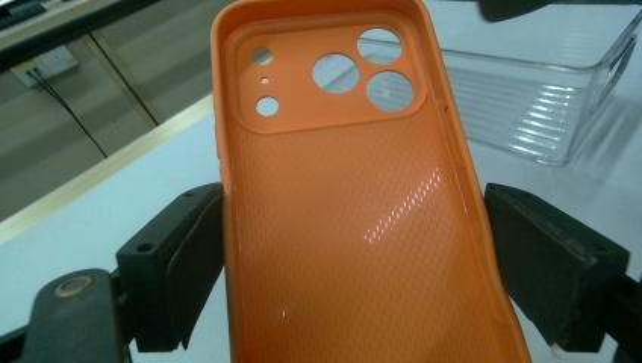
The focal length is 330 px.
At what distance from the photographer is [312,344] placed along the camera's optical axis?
8.4 cm

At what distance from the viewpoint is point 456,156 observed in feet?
0.310

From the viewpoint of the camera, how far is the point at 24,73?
1068 millimetres

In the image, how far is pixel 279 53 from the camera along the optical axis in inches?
4.26

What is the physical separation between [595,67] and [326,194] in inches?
6.96

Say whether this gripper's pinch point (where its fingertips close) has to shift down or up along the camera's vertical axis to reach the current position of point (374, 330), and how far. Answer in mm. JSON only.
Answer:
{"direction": "down", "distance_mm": 31}

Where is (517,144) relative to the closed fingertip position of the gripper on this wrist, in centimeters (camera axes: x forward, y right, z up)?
(13.0, 13.6, 3.5)

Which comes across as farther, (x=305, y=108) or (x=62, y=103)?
(x=62, y=103)

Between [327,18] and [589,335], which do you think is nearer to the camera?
[589,335]

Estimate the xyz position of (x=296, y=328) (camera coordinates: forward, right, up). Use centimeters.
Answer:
(8.5, -0.7, -3.8)

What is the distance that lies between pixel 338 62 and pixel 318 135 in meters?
0.281

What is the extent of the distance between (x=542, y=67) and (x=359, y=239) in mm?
171

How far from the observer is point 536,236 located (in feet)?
0.226

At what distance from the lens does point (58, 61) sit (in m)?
1.114

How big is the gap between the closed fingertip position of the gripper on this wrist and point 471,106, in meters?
0.224

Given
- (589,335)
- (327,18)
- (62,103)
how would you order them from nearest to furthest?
1. (589,335)
2. (327,18)
3. (62,103)

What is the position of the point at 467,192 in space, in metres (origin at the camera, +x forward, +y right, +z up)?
(0.092, 0.041, -0.003)

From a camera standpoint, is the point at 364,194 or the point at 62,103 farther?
the point at 62,103

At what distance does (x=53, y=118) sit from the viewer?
1.175 metres

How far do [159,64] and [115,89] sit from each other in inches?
7.94

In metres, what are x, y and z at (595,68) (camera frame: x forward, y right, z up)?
(0.174, 0.146, 0.060)

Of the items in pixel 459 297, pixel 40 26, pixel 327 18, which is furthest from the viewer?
pixel 40 26

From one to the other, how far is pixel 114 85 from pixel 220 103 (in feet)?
4.796

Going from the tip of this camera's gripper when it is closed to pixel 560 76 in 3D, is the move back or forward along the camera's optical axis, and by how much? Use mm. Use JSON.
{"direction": "forward", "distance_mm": 71}

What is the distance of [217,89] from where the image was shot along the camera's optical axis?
0.312 ft

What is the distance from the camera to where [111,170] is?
424 millimetres

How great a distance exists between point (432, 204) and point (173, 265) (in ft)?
0.225
